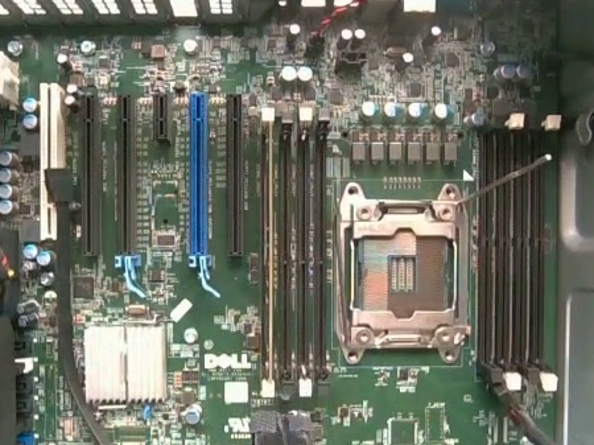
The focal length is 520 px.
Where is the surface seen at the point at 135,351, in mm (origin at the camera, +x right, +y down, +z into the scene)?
(-90, 72, 278)

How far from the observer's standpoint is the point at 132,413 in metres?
0.284

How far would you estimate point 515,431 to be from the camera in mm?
306

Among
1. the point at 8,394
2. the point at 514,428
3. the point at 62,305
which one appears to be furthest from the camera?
the point at 514,428

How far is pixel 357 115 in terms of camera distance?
0.306 m

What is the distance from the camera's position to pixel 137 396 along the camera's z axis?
27.7 cm

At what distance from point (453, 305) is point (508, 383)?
1.99 inches

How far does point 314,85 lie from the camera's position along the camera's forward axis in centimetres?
30.4

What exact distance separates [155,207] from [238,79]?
8.7cm

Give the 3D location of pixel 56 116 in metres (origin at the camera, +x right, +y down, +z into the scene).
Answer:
(-0.131, -0.058, 0.276)

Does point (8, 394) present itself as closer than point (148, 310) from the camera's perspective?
Yes

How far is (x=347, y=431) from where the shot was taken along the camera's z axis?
0.296m

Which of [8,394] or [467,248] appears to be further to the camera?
[467,248]

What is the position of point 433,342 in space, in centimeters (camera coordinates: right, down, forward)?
(7.7, 6.8, 29.8)

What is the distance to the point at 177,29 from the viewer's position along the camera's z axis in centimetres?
29.9

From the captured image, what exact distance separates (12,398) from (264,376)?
0.443 feet

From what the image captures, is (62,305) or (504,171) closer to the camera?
(62,305)

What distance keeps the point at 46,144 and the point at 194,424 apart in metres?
0.177

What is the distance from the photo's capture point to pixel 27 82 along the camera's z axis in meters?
0.289

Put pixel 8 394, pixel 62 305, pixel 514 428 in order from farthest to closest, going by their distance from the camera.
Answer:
pixel 514 428 → pixel 62 305 → pixel 8 394

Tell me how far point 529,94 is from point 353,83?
0.337 feet

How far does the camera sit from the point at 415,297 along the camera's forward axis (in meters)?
0.300

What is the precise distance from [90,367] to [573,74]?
1.032ft
